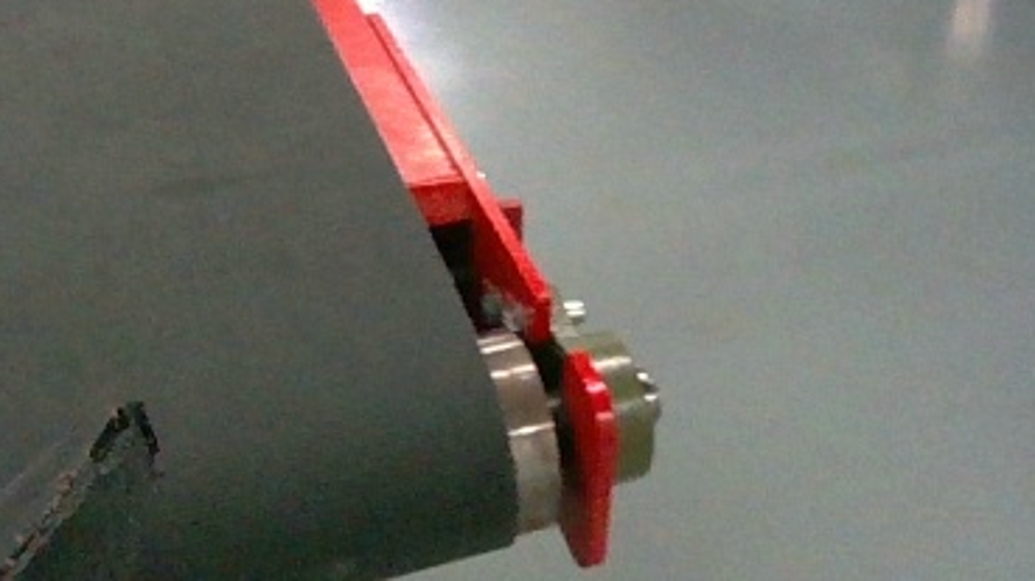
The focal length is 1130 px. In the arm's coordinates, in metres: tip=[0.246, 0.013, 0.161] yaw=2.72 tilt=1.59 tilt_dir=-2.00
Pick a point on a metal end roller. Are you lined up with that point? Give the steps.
Metal end roller: at (531, 433)
Going straight down, the gripper lands: below the picture
Offset right in the picture: about 0.005 m
Offset up in the picture: about 0.260 m
Picture right, in the arm's axes = (cos(yaw), sin(yaw)) = (cos(2.72), sin(2.72)) = (-0.912, 0.409)
Picture up, in the arm's axes = (-sin(yaw), cos(yaw)) = (-0.409, -0.912)
Move = offset right * picture right + offset up * picture up = 0.005 * (-0.912, 0.409) + 0.260 * (-0.409, -0.912) = (-0.111, -0.235) m
New position = tip + move = (0.246, 0.013) + (-0.111, -0.235) = (0.135, -0.222) m
Distance to move = sqrt((-0.111)^2 + (-0.235)^2) = 0.260 m
Lined up (within 0.02 m)? 0.260 >= 0.02, so no
